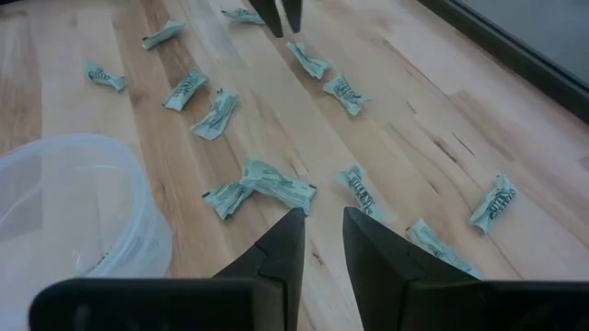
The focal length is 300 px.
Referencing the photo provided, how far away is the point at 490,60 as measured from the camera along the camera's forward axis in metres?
0.35

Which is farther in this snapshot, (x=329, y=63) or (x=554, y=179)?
(x=329, y=63)

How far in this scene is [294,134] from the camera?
0.29m

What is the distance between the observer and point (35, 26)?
39.6 cm

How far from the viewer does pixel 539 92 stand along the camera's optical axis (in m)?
0.32

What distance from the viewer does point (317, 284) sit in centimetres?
21.3

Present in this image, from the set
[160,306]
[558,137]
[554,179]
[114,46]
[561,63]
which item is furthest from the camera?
[114,46]

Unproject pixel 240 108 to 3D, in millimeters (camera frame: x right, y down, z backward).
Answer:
(-57, -61, -309)

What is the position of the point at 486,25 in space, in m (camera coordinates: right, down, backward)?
(0.233, -0.175, -0.363)

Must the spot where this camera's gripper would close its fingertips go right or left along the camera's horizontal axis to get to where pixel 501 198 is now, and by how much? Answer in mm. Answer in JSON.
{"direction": "right", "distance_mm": 153}

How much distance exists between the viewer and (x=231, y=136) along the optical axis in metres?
0.29

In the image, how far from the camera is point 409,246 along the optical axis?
74 millimetres

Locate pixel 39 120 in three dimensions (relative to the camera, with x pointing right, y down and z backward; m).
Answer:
(-0.263, -0.048, -0.302)

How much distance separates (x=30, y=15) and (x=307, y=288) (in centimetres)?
51.7

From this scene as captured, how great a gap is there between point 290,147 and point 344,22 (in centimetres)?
21.8

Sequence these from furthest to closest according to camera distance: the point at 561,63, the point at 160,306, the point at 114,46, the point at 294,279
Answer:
the point at 114,46, the point at 561,63, the point at 294,279, the point at 160,306

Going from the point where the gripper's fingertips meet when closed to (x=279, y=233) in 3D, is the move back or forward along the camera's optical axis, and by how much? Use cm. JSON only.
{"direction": "back", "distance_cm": 2.8}

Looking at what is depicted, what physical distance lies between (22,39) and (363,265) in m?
0.51

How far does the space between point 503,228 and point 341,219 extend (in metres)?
0.13

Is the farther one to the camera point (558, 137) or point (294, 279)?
point (558, 137)

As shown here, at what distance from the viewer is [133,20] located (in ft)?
1.32

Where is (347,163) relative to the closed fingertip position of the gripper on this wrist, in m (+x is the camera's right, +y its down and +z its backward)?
(0.036, -0.023, -0.161)

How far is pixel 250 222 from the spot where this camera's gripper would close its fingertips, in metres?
0.14

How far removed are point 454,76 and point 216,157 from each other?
273mm

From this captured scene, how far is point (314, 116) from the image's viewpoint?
0.991 feet

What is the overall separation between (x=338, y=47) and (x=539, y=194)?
0.26m

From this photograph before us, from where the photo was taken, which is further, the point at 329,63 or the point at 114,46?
the point at 114,46
